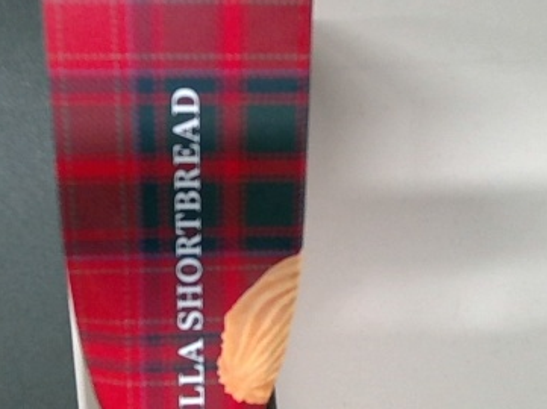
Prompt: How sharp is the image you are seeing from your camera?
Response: Slightly soft and grainy

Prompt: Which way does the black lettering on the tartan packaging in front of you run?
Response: The lettering is white, not black, and it runs vertically up the packaging.

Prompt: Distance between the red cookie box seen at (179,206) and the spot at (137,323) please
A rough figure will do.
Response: approx. 2 centimetres

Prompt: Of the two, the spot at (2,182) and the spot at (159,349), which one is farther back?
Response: the spot at (2,182)

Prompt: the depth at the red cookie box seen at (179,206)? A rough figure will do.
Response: approx. 9 centimetres

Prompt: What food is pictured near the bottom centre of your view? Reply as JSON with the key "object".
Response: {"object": "biscuit"}

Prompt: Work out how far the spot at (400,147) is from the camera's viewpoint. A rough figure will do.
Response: approx. 23 centimetres

